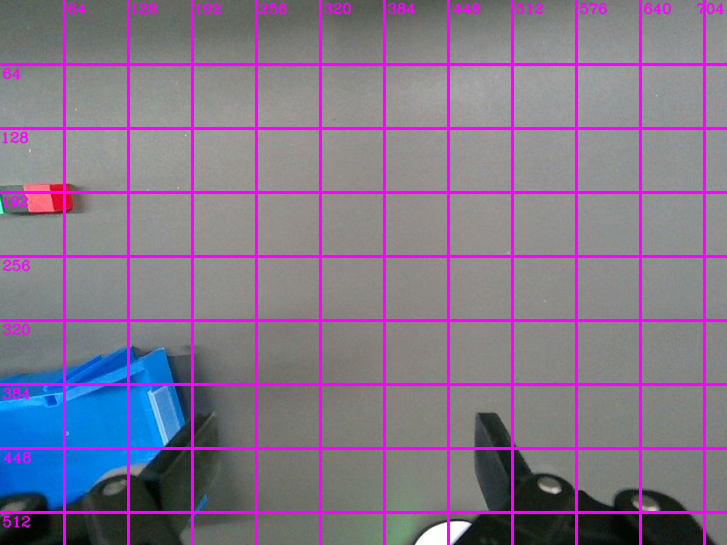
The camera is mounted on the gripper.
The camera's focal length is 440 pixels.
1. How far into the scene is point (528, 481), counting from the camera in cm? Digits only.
10.6
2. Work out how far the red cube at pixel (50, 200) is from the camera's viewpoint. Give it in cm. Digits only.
55.5
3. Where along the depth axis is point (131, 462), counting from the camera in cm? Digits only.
68.2
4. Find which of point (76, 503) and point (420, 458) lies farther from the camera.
point (420, 458)
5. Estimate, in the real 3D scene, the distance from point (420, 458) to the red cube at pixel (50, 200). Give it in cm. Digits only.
62.3
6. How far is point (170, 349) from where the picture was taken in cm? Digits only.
64.4
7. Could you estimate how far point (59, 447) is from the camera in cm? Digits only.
68.1
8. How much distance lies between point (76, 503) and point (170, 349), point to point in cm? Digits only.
58.2
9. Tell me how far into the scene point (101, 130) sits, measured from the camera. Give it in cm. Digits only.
57.6
